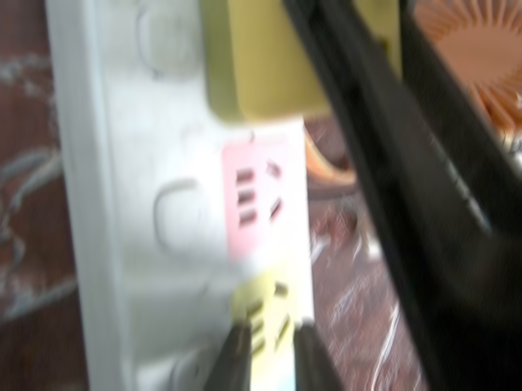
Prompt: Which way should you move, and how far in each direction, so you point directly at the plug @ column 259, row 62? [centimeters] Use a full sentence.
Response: The gripper is lined up with the plug @ column 259, row 62 once it moves 0.3 centimetres left and 7.2 centimetres up.

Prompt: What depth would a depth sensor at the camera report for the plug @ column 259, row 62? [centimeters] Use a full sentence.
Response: The plug @ column 259, row 62 appears at a camera distance of 7.9 centimetres.

